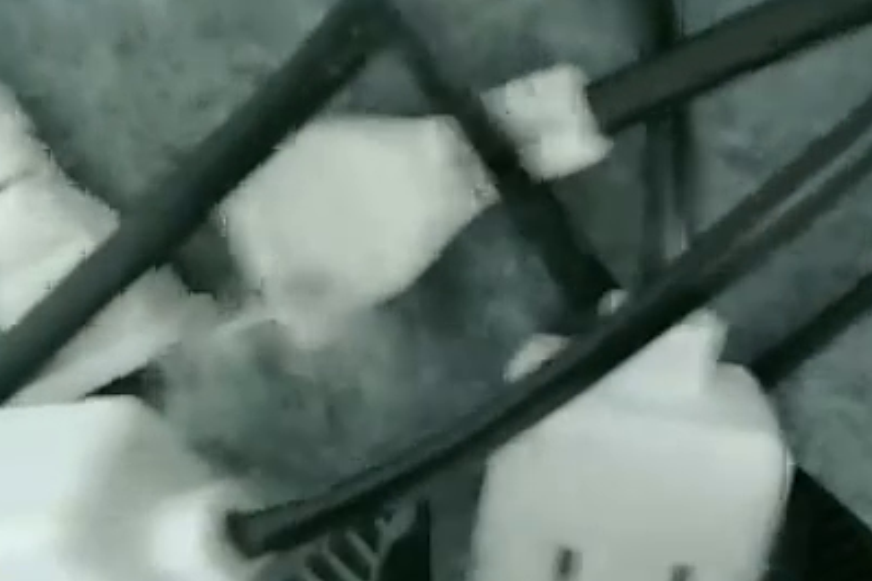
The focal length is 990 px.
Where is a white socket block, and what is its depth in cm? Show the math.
Pixel: (632, 511)
Edge pixels: (479, 520), (760, 580)
Size in the image = sqrt((760 - 479)^2 + (580 - 520)^2) = 287 px
True size: about 2.9 cm
Depth = focal length * true size / size in the image = 990 * 2.9 / 287 = 10.0 cm
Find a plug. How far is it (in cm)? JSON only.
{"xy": [38, 226], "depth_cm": 10.9}
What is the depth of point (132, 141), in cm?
11.2
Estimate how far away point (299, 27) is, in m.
0.105
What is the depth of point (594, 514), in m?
0.097
